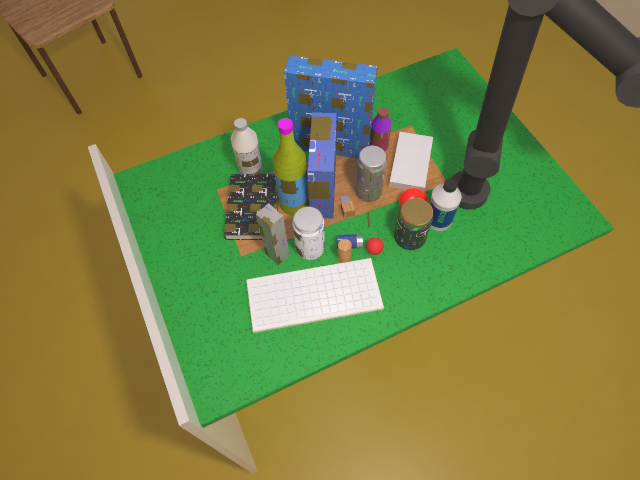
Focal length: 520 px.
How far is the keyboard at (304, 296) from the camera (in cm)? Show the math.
Physical size ≈ 29.7 cm
Opposite edges: (250, 306), (377, 283)
Size in pixels = √((377 − 250)² + (306 − 283)²) = 129 px
Depth = focal length × physical size ÷ size in pixels = 520 × 29.7 ÷ 129 = 119.7 cm
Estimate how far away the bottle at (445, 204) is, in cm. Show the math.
Physical size ≈ 6.4 cm
Opposite edges: (430, 200), (456, 208)
Size in pixels = √((456 − 430)² + (208 − 200)²) = 27 px
Depth = focal length × physical size ÷ size in pixels = 520 × 6.4 ÷ 27 = 123.3 cm
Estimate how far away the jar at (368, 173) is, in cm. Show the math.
Physical size ≈ 6.4 cm
Opposite edges: (357, 173), (384, 174)
Size in pixels = √((384 − 357)² + (174 − 173)²) = 27 px
Depth = focal length × physical size ÷ size in pixels = 520 × 6.4 ÷ 27 = 123.3 cm
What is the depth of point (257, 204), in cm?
130.8
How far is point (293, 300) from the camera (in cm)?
119.1
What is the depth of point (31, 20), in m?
2.40
